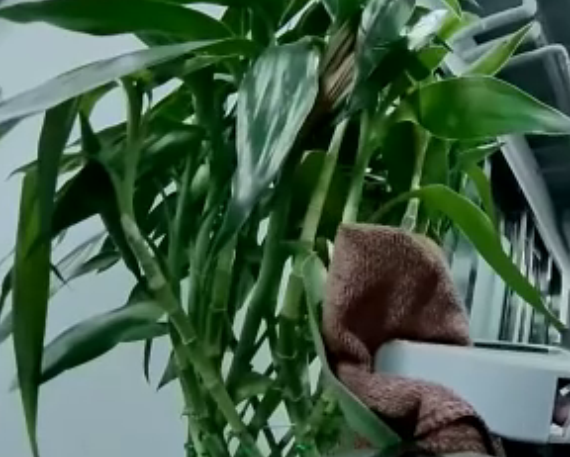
Distance of the long green leaf at pixel column 337, row 374 relative to the surface at column 404, row 454 in millimeters? A rough figure will do. Digits only.
44

Length of the straight line joining the surface at column 293, row 374 and the surface at column 563, row 169 in millimeters? A rough figure will do. Digits only.
3180

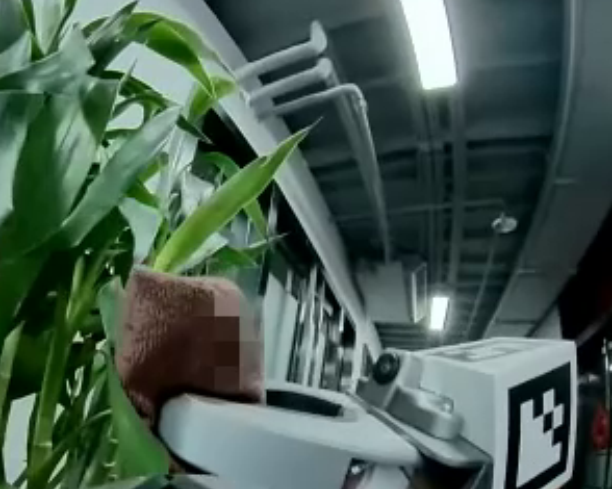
Distance of the surface at column 311, row 236 relative to the surface at column 284, row 354 in millimeters? A rough figure will do. Digits only.
891

Length of the straight line joining the surface at column 381, row 271 and the surface at column 386, row 238 in millimeters? A rough figure will do. Digits only.
650

